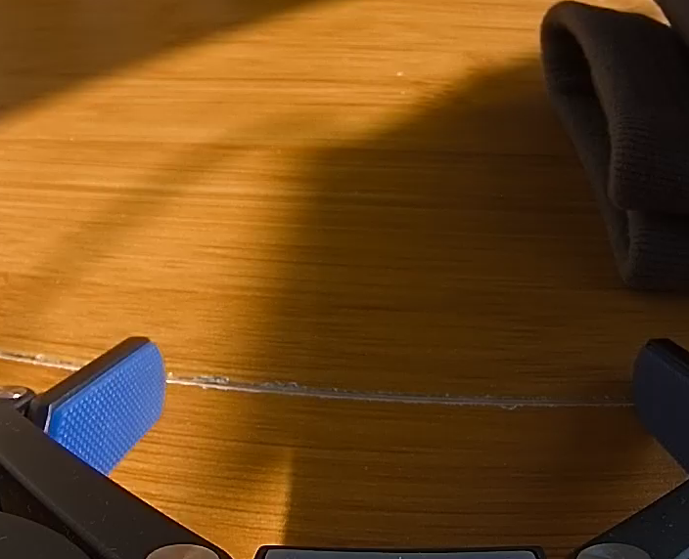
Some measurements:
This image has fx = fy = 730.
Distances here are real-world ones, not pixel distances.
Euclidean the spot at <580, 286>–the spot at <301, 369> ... 7 cm
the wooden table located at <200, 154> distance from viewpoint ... 22 cm
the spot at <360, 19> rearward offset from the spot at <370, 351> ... 11 cm
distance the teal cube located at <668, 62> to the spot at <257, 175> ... not found
